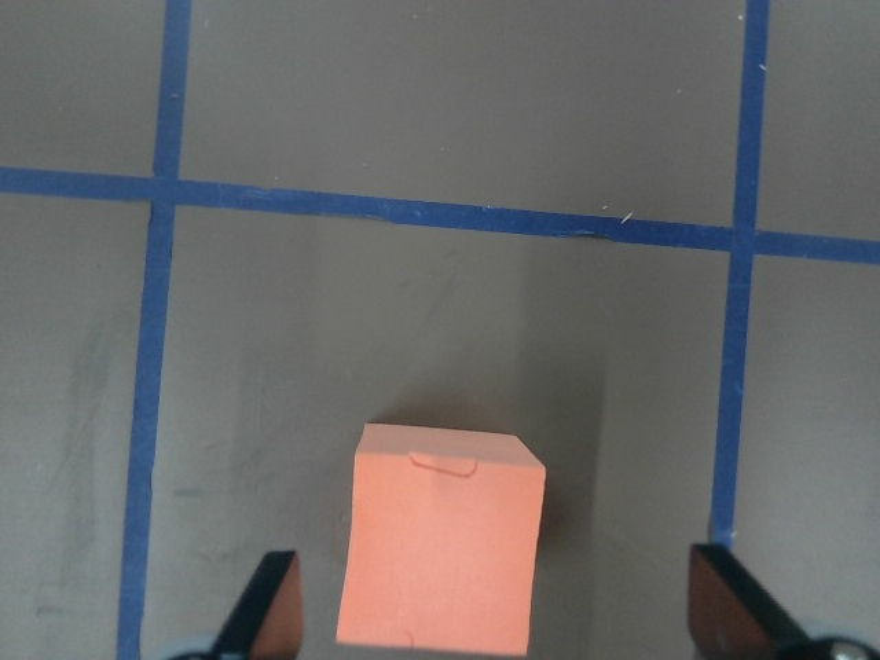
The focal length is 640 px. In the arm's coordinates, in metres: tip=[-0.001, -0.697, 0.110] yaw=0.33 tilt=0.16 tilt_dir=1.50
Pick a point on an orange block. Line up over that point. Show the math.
Orange block: pixel (447, 502)
Where the gripper would land: (474, 521)
Error right in the picture ≈ -0.008 m
Error up in the picture ≈ 0.007 m
Picture right, in the arm's axes = (cos(yaw), sin(yaw)) = (cos(0.33), sin(0.33)) = (0.946, 0.324)
Picture up, in the arm's axes = (-sin(yaw), cos(yaw)) = (-0.324, 0.946)
Move = error right × picture right + error up × picture up = -0.008 × (0.946, 0.324) + 0.007 × (-0.324, 0.946) = (-0.010, 0.004) m
Target = tip + move = (-0.001, -0.697) + (-0.010, 0.004) = (-0.011, -0.693) m
Length of the move = √((-0.010)² + 0.004²) = 0.011 m
Lined up before moving (within 0.02 m)? 0.011 < 0.02, so yes
